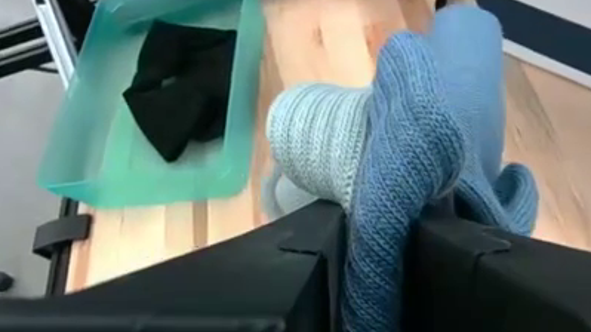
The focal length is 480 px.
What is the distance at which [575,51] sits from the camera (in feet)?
1.160

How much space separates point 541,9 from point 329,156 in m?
0.318

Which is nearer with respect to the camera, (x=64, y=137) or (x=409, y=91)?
(x=409, y=91)

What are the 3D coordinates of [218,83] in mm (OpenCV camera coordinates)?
(-78, -84, 489)

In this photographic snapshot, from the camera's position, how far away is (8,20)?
2.285 meters

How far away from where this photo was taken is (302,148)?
0.340 ft

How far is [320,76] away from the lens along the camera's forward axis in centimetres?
48.5

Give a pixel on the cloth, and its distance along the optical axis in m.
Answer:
[390, 202], 0.085 m

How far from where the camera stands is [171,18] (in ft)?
1.874

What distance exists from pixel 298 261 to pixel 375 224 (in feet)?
0.100

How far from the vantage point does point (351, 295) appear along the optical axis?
0.287 feet

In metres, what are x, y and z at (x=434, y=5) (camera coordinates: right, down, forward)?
(0.142, -0.163, 0.472)

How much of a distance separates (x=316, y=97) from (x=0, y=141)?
82.67 inches

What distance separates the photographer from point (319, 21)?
1.715ft

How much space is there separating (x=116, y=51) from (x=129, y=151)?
0.458 ft

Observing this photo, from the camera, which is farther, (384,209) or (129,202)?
(129,202)

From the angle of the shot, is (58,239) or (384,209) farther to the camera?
(58,239)

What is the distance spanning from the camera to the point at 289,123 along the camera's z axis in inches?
4.21
